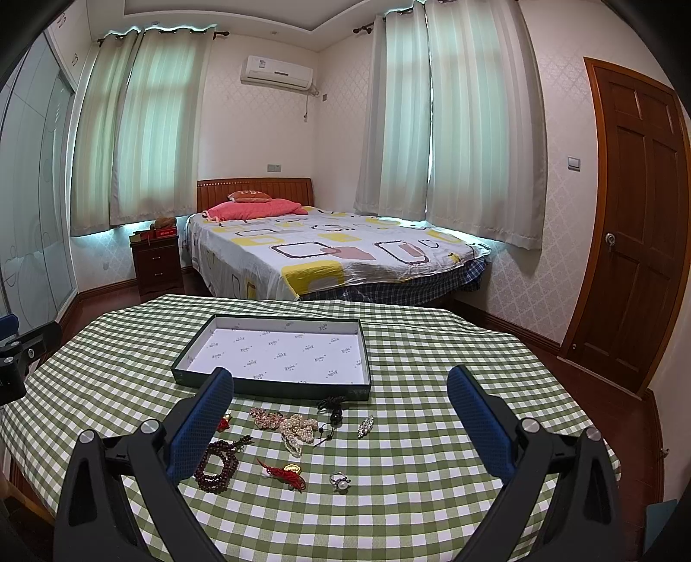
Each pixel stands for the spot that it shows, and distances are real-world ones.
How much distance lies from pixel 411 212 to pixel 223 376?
204.6 cm

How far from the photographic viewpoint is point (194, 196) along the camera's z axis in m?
2.154

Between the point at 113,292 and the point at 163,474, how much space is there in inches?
112.32

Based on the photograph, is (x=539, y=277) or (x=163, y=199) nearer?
(x=539, y=277)

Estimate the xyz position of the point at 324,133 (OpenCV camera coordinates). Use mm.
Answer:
(-151, -1890, 2644)

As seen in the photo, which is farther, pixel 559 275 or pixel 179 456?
pixel 559 275

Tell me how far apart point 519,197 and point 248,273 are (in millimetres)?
1558

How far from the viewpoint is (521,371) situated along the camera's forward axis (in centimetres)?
44.7

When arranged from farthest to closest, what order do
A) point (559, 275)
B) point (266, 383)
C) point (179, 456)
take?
point (559, 275) > point (266, 383) > point (179, 456)

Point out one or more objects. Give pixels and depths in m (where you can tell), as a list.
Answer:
- ring (340, 481)
- red tassel (284, 472): 0.253 m
- brown door (635, 225)

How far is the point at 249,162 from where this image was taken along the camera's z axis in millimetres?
2516

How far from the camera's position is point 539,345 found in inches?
54.19

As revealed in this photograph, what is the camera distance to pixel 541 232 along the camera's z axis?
124.8 cm

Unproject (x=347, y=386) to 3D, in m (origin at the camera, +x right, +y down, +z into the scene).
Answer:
(0.014, 0.130, 0.373)

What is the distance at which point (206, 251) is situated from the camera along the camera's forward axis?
153.2 centimetres

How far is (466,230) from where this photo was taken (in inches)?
62.79

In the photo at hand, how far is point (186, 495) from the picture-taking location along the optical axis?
20.4 centimetres

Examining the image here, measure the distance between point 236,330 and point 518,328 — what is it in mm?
1732
